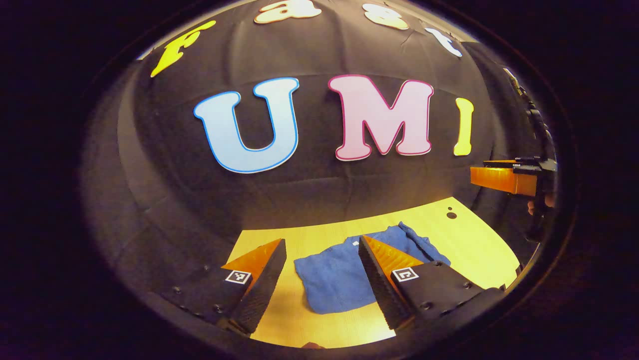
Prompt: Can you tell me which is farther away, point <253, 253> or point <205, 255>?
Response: Point <205, 255>

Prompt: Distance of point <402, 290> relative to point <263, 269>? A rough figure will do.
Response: 8cm

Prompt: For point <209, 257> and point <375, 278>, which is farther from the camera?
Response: Point <209, 257>

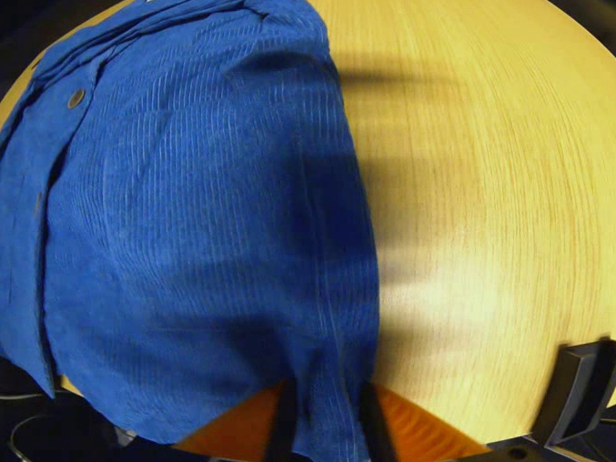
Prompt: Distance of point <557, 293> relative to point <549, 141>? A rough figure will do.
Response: 10cm

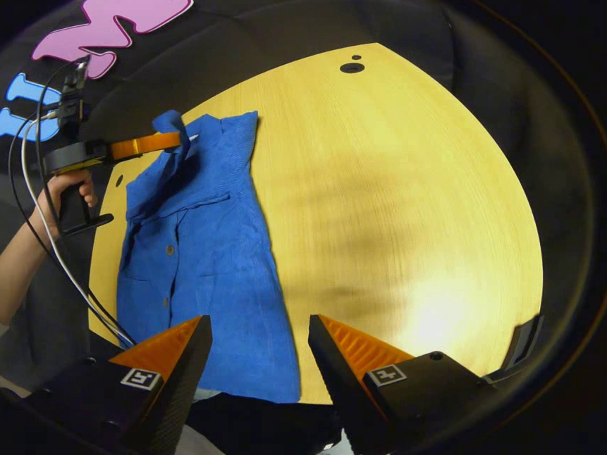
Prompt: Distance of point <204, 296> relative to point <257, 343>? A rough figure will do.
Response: 12cm

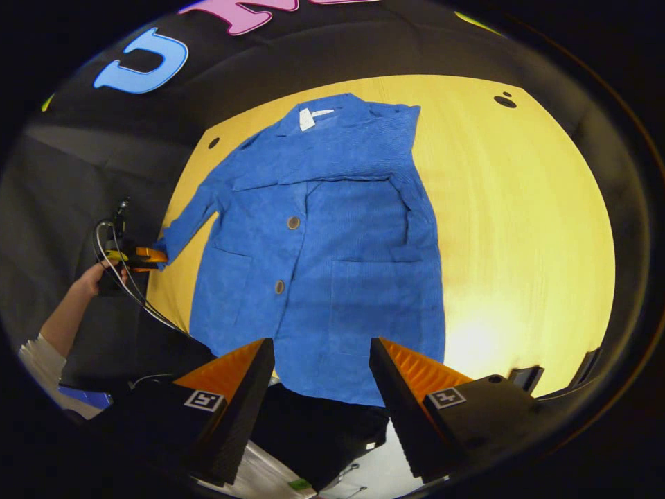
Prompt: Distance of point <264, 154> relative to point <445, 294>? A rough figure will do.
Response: 46cm

